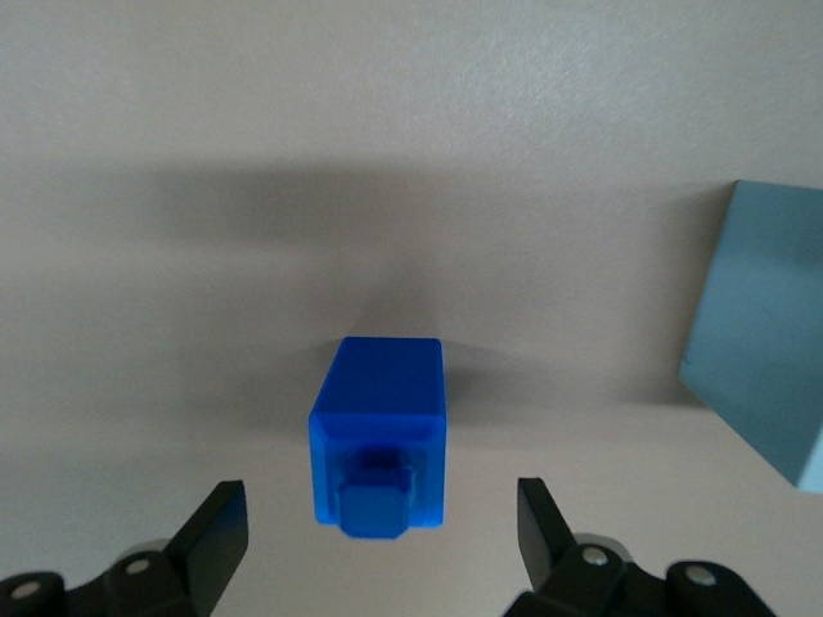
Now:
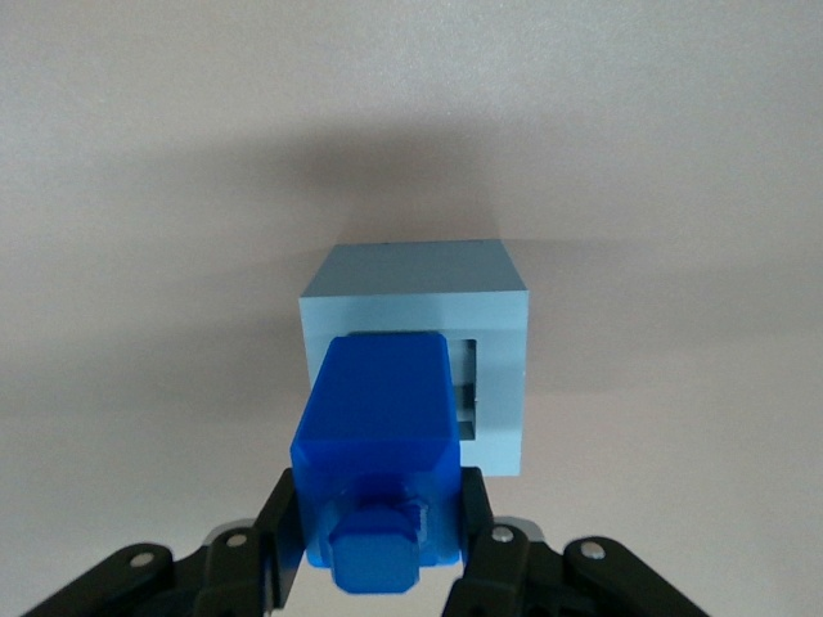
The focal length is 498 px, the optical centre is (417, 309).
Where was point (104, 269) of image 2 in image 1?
[422, 170]
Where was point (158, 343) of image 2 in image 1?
[455, 286]
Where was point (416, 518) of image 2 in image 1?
moved
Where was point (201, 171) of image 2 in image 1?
[611, 53]
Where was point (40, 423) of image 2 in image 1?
[245, 376]
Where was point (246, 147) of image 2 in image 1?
[685, 30]
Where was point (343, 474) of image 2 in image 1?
moved
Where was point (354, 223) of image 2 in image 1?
[783, 159]
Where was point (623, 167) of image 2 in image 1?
out of view
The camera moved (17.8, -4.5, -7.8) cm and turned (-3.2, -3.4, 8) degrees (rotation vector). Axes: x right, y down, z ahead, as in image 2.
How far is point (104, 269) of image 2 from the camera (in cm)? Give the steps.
In image 1: (422, 170)
Lens distortion: small
Without the rotation = (422, 170) rotated by (3.2, 3.4, -8) degrees = (430, 138)
Parallax in x = 430 - 104 = 326 px
Pixels from centre = 430 - 417 = 13 px
Depth = (focal length * move right - pixels from centre * move ahead) / parallax = (498 * 17.8 - 13 * (-7.8)) / 326 = (8864.4 - (-101.4)) / 326 = 8965.8 / 326 = 27.5 cm
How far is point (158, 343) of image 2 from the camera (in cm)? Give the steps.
In image 1: (455, 286)
Lens distortion: small
Without the rotation = (455, 286) rotated by (3.2, 3.4, -8) degrees = (479, 251)
Parallax in x = 479 - 158 = 321 px
Pixels from centre = 479 - 417 = 62 px
Depth = (focal length * move right - pixels from centre * move ahead) / parallax = (498 * 17.8 - 62 * (-7.8)) / 321 = (8864.4 - (-483.6)) / 321 = 9348 / 321 = 29.1 cm
